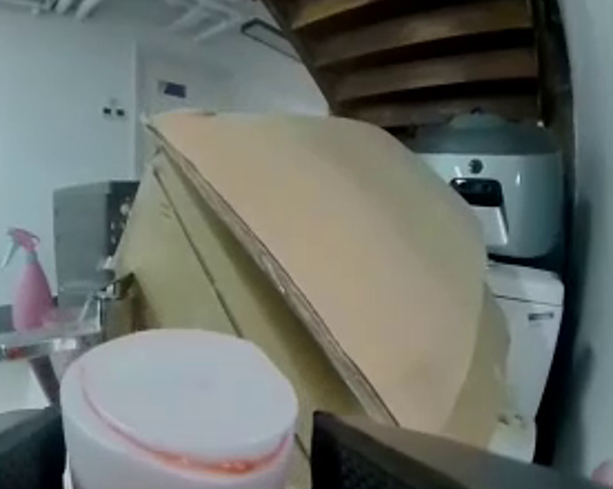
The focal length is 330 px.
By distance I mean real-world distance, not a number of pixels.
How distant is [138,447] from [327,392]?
18.9cm

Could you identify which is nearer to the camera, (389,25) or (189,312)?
(189,312)

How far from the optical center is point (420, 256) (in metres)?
0.297

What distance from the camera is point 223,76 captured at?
124.05 inches

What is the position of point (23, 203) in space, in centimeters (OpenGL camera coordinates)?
(-183.4, 28.3, -166.2)

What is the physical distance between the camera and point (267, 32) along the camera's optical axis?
2814mm

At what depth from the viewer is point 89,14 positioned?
1.885 metres

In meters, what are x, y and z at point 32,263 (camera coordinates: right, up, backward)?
(-0.490, -0.038, -0.469)

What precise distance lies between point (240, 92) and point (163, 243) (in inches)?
139.89

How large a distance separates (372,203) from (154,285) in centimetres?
21.8

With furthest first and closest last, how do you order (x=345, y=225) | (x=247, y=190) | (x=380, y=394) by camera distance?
(x=345, y=225), (x=247, y=190), (x=380, y=394)

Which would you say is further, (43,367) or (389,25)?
(389,25)

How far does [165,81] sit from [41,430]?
3145mm

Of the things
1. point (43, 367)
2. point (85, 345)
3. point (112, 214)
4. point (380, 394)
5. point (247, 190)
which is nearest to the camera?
point (380, 394)

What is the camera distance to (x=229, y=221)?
7.20 inches

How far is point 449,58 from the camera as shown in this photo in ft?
6.010

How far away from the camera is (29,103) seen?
162.6 centimetres

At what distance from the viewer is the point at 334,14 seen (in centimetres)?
165.6

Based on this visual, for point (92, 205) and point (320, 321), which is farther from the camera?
point (92, 205)

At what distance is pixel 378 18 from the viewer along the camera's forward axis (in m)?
1.738

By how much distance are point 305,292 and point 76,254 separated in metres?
0.925

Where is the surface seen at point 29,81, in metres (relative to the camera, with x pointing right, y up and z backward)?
(-1.790, 1.165, -1.601)

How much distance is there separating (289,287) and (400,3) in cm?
193.8
